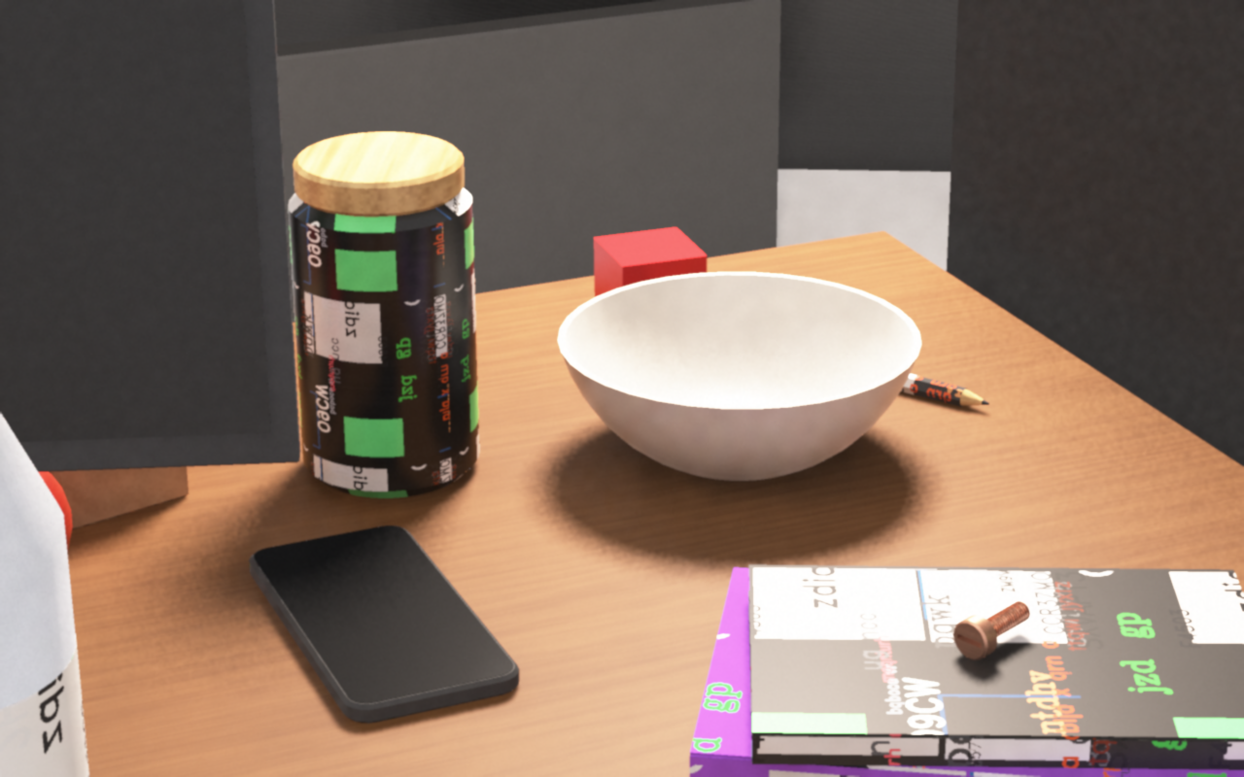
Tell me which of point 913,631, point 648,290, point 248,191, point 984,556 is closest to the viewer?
point 248,191

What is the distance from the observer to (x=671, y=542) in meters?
1.11

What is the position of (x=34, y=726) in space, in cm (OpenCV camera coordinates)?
(-15.4, 8.9, 70.1)

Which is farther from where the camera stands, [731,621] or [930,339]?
[930,339]

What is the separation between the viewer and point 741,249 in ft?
11.70

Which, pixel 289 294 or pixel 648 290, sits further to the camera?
pixel 648 290

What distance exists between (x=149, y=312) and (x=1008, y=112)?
0.65 m

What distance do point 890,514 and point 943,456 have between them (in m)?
0.07

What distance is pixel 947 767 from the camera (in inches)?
35.81

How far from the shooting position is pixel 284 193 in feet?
2.85

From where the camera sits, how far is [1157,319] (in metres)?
1.31

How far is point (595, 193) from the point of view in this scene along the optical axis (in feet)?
11.32

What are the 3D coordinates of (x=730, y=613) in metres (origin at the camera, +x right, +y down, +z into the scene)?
(0.041, 0.085, 1.013)

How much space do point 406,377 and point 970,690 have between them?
0.31 meters

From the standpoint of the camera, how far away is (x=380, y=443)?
3.730 ft

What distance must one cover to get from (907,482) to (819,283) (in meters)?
0.12

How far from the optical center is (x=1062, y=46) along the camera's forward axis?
1.35m

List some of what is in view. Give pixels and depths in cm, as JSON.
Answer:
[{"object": "bowl", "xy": [739, 365], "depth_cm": 124.5}, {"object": "bolt", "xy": [986, 631], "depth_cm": 94.7}]
